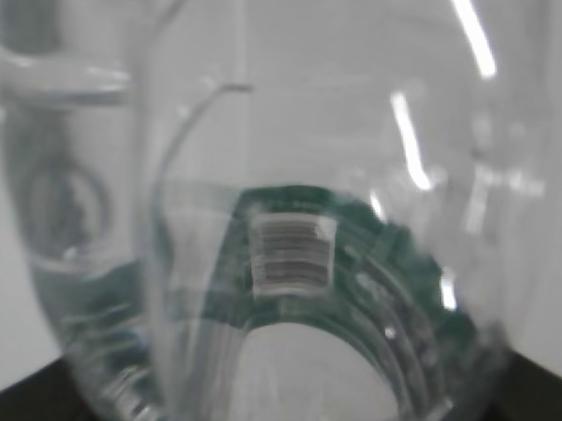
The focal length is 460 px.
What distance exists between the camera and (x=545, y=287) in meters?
0.25

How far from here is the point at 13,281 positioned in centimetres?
29.7

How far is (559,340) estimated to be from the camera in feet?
0.80

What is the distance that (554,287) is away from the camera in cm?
24.6

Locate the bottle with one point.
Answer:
(296, 263)

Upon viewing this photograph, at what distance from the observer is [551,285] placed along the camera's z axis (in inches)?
9.70

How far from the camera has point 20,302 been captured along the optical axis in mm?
300

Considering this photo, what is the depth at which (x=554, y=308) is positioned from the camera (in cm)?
24.5

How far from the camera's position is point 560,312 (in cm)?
24.4
